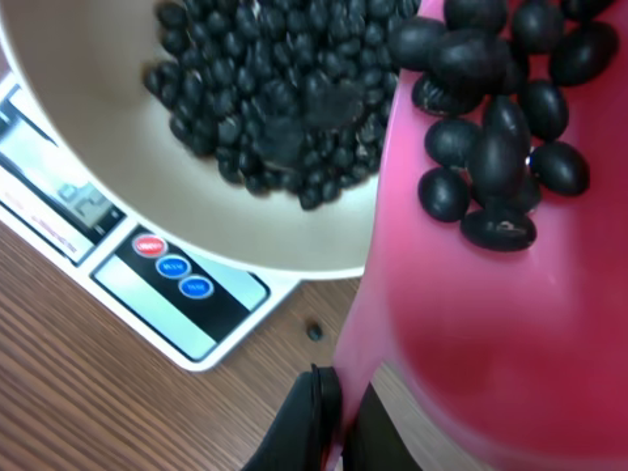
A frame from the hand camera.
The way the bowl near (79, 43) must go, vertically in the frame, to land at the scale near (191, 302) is down.
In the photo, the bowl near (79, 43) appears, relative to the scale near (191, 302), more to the left.
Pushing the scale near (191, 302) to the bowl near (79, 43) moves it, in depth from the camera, closer
